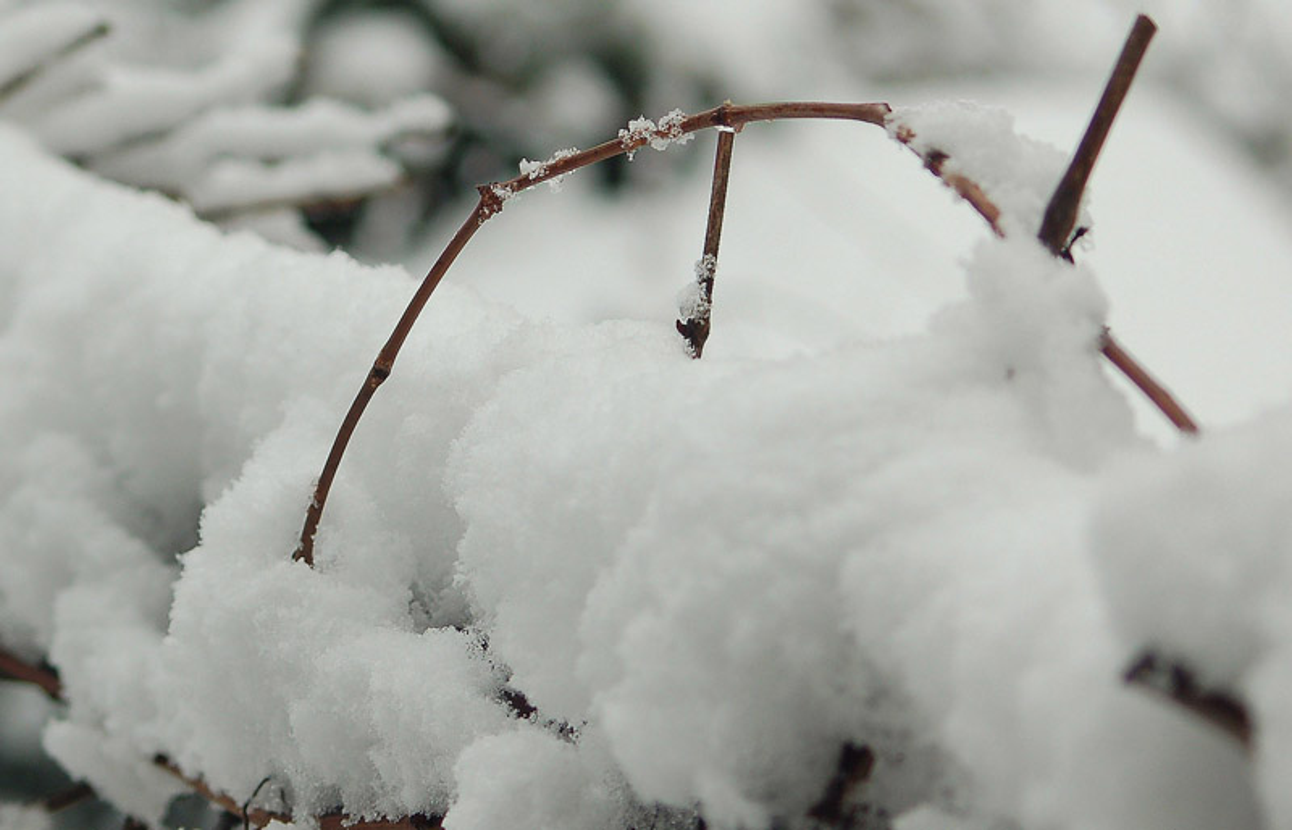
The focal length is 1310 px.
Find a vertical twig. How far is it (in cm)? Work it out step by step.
Location: (1092, 141)
Edge pixels: (1050, 251), (1147, 18)
Span in the image = √((1147 − 1050)² + (251 − 18)²) = 252 px
Real span ≈ 7.0 cm
Depth = focal length × real span / span in the image = 1310 × 7.0 / 252 = 36.4 cm
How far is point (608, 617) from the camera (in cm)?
36.1
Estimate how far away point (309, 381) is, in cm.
51.9
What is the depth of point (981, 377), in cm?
36.0
